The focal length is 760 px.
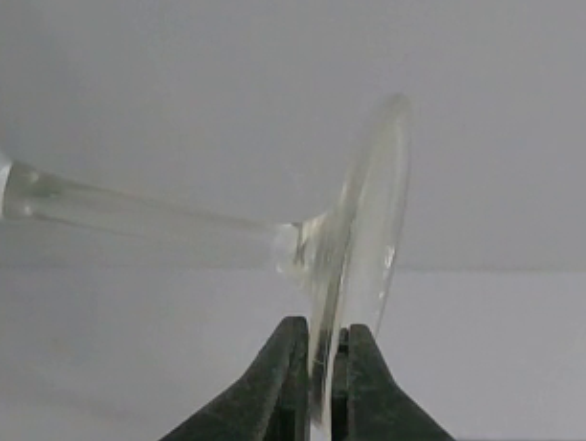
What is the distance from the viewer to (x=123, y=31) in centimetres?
38.8

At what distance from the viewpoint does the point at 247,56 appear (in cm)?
38.6

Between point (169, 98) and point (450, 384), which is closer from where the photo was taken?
point (169, 98)

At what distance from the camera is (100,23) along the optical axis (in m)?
0.387

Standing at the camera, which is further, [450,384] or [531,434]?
[450,384]

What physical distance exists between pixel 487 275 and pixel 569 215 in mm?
75

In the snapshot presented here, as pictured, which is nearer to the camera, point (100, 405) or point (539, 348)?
point (539, 348)

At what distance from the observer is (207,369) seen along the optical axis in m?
0.503

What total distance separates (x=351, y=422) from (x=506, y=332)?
15.65 inches

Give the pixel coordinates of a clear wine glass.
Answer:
[154, 219]

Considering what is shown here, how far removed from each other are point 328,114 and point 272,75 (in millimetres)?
37

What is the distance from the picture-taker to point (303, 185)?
18.00 inches

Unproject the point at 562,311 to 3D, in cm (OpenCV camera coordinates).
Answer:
(17.0, 5.7, 46.1)

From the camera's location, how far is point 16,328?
55.9cm

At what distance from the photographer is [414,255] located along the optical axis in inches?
19.33

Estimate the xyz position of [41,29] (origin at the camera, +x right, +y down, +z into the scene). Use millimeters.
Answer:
(-128, -97, 399)

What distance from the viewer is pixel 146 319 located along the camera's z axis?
0.536 meters

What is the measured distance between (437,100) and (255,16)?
0.100 m
